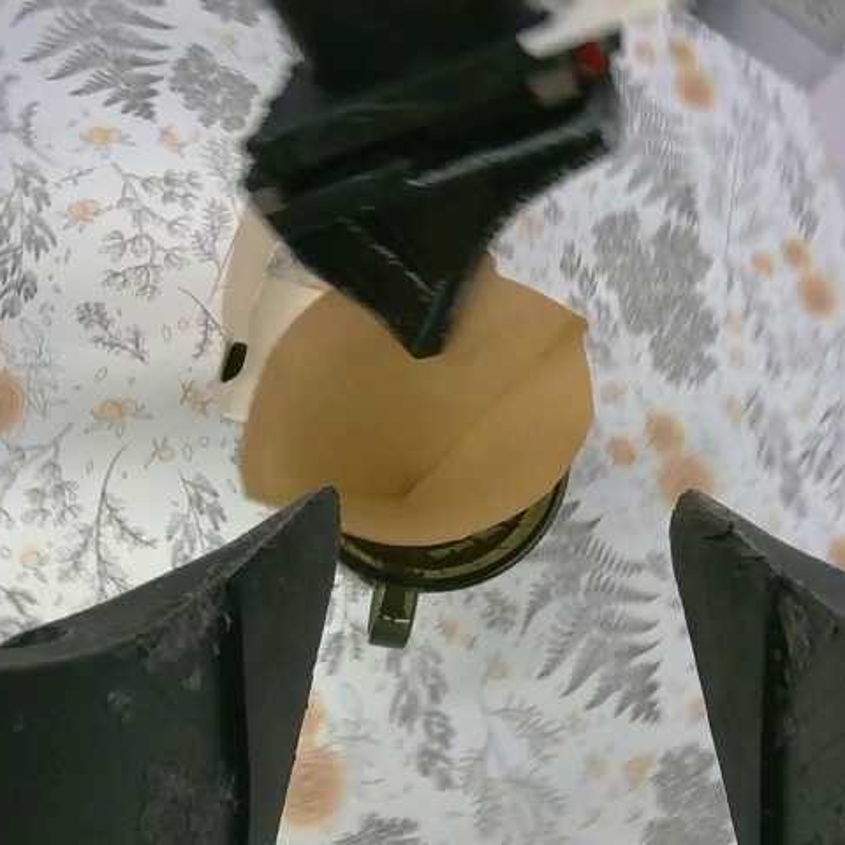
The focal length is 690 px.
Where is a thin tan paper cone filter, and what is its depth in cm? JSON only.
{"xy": [435, 448], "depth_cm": 27.2}
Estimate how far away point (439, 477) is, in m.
0.27
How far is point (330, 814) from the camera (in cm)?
39.0
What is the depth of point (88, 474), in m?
0.40
